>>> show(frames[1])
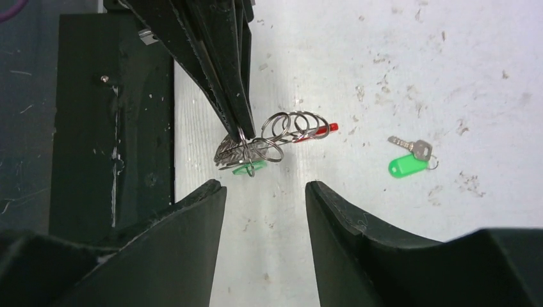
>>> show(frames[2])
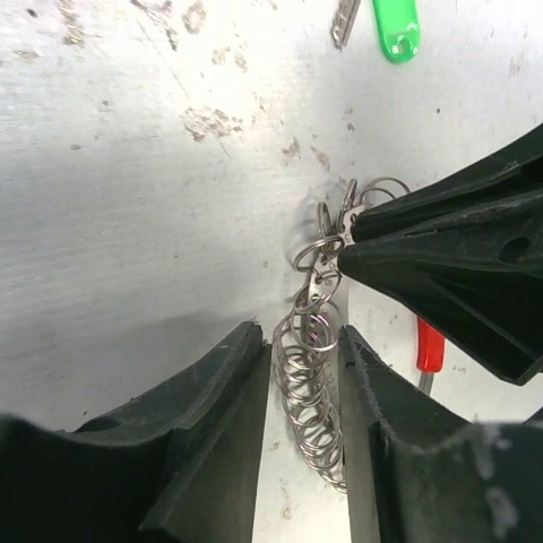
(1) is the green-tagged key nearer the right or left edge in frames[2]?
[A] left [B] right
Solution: B
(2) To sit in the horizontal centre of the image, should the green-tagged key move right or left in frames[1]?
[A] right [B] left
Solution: B
